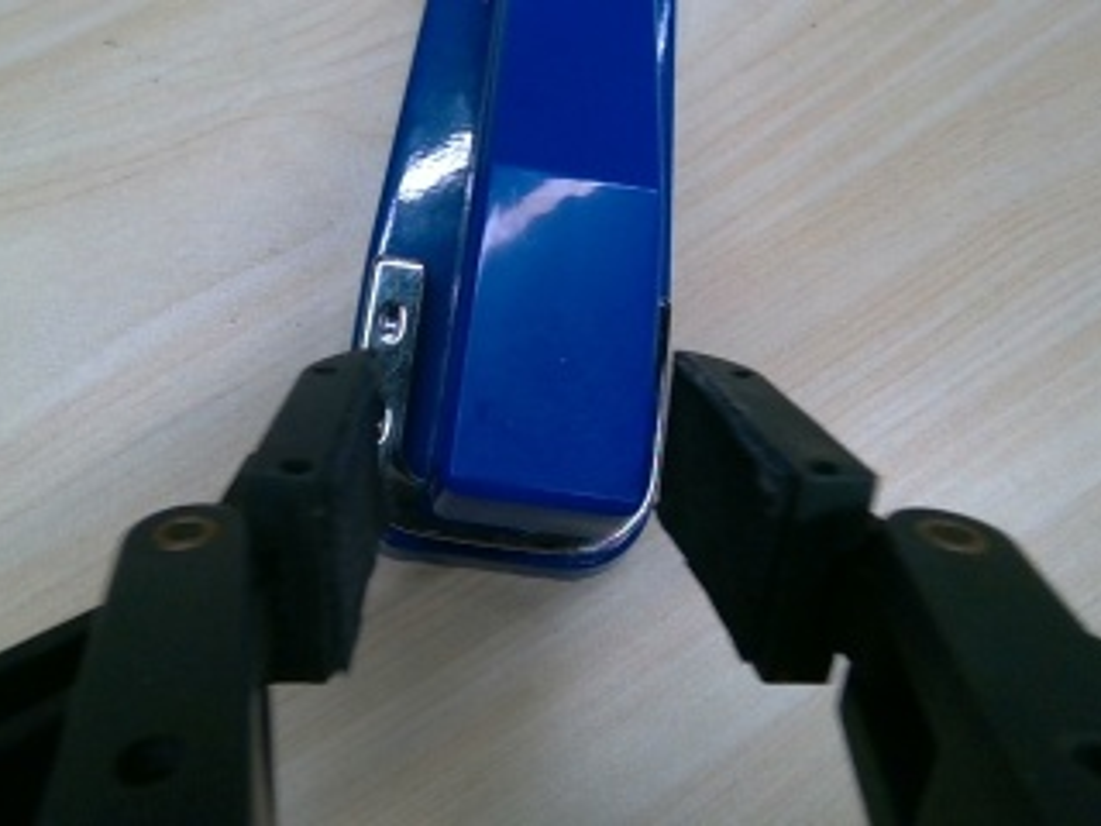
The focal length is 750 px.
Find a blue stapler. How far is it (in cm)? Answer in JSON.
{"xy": [514, 304], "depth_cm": 10.2}
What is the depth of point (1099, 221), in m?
0.16
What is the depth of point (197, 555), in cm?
6.9
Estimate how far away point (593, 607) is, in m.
0.14
